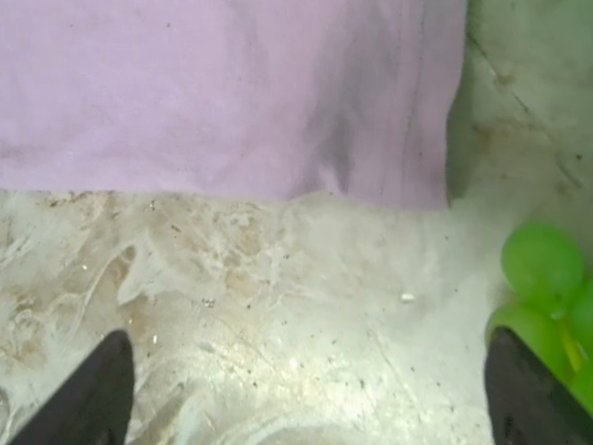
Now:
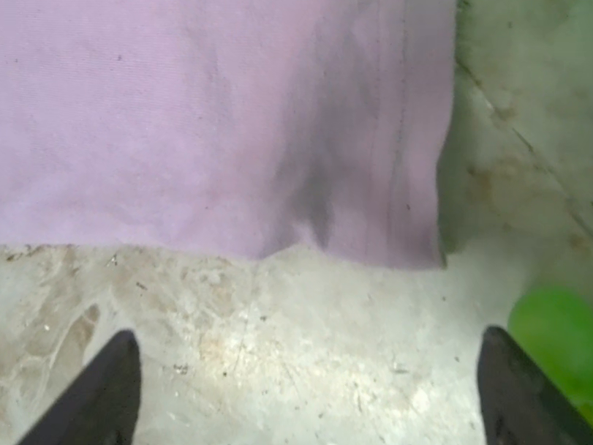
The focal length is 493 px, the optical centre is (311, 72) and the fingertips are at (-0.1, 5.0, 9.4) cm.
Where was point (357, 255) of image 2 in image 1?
[373, 199]
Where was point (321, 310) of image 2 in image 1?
[338, 249]
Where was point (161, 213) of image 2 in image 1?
[200, 161]
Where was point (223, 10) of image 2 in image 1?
out of view
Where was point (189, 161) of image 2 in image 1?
[228, 116]
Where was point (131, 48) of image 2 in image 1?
[179, 17]
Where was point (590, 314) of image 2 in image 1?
[571, 247]
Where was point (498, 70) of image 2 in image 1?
[501, 43]
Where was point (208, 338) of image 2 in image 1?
[234, 275]
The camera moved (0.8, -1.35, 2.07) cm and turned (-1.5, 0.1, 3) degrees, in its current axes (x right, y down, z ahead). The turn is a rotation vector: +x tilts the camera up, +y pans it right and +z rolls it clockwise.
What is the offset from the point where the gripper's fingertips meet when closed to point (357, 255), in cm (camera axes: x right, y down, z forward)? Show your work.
In image 1: (373, 199)
Lens distortion: small
Without the rotation = (373, 199) rotated by (1.5, -0.1, -3) degrees = (378, 182)
Disparity in y = 182 - 255 = -73 px
Pixels from centre = 182 - 72 = 110 px
Depth = (focal length × move down - pixels from centre × move ahead) / disparity = (493 × (-1.35) - 110 × 2.07) / (-73) = (-665.55 - 227.7) / (-73) = -893.25 / (-73) = 12.2 cm
Right of the camera ≈ 1.1 cm
Down from the camera ≈ 4.2 cm
Offset = (right, down, depth) - fingertips = (1.1, 4.2, 12.2) - (-0.1, 5.0, 9.4) = (1.2, -0.8, 2.8) cm
Is that point where the fingertips would close? no
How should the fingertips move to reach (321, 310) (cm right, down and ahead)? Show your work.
In image 1: (338, 249)
Lens distortion: small
Without the rotation = (338, 249) rotated by (1.5, -0.1, -3) degrees = (346, 233)
Disparity in y = 233 - 310 = -77 px
Pixels from centre = 233 - 72 = 161 px
Depth = (focal length × move down - pixels from centre × move ahead) / disparity = (493 × (-1.35) - 161 × 2.07) / (-77) = (-665.55 - 333.27) / (-77) = -998.82 / (-77) = 13.0 cm
Right of the camera ≈ 0.3 cm
Down from the camera ≈ 5.9 cm
Offset = (right, down, depth) - fingertips = (0.3, 5.9, 13.0) - (-0.1, 5.0, 9.4) = (0.4, 0.9, 3.6) cm
Is that point where the fingertips would close? no
